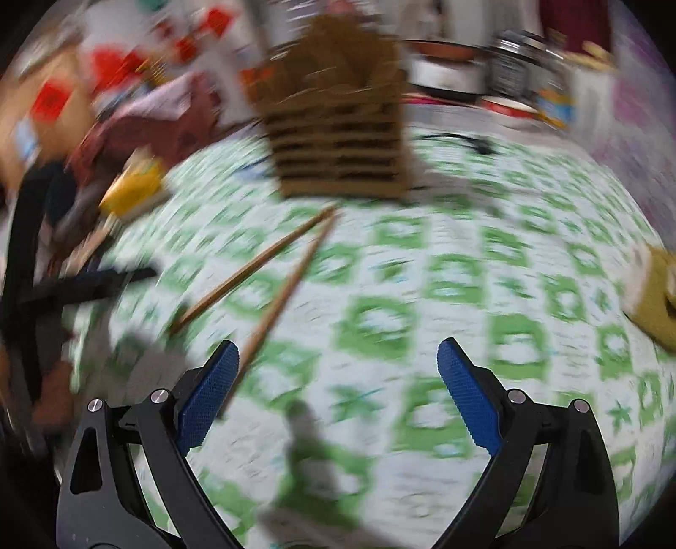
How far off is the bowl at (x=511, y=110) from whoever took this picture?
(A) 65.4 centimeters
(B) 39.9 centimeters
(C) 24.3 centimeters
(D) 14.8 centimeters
B

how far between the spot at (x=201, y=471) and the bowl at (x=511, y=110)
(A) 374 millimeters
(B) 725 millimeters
B

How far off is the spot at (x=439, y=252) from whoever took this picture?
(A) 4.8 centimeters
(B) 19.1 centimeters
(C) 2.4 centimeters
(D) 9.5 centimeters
B

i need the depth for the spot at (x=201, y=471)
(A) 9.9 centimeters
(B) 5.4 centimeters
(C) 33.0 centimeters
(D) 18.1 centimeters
A

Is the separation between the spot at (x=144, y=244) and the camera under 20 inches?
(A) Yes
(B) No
A

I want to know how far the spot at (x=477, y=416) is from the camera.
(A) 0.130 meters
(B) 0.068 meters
B

